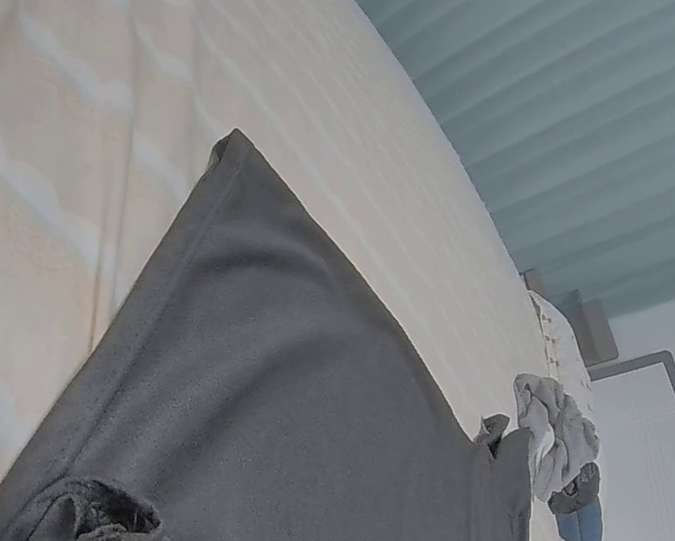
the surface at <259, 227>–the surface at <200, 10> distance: 21.5 centimeters
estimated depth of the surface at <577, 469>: 70.3 centimeters
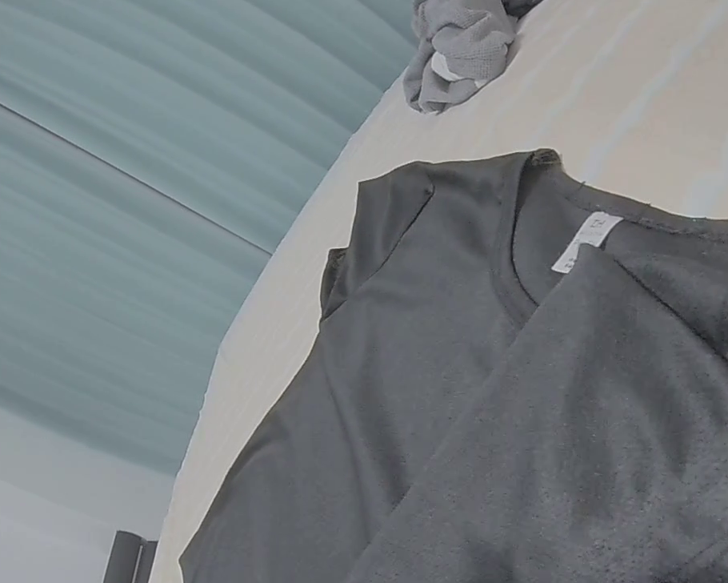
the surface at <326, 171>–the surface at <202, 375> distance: 120.3 centimeters
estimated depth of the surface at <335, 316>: 37.9 centimeters
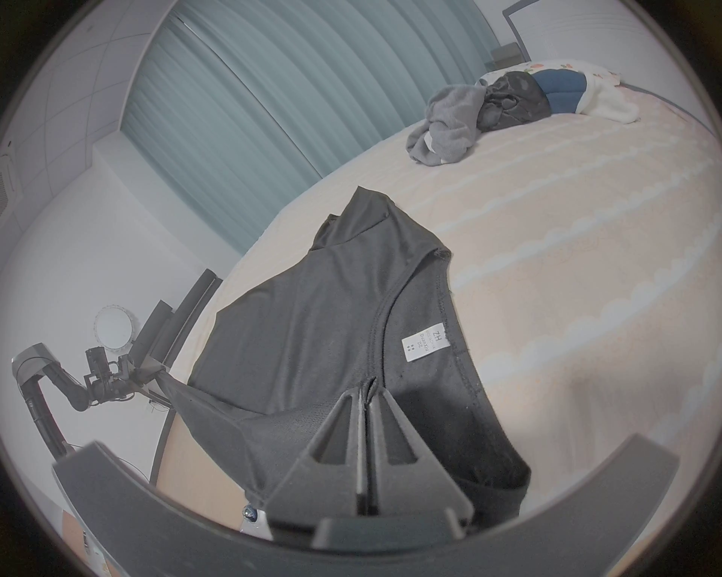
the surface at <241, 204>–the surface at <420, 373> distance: 237.4 centimeters
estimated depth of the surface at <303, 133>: 126.1 centimeters
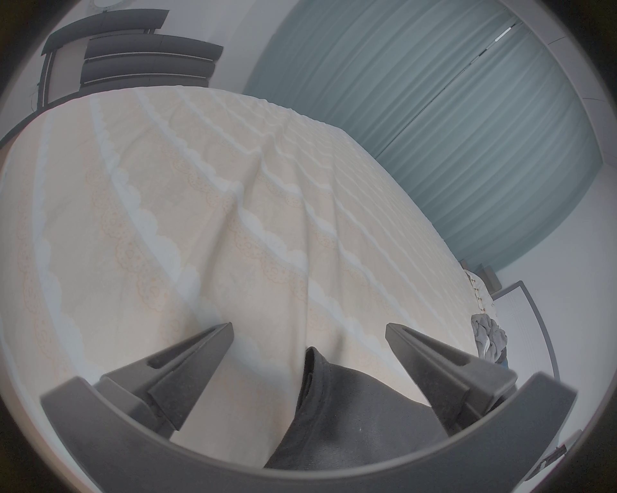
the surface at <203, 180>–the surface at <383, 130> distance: 154.6 centimeters
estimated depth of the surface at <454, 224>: 122.1 centimeters
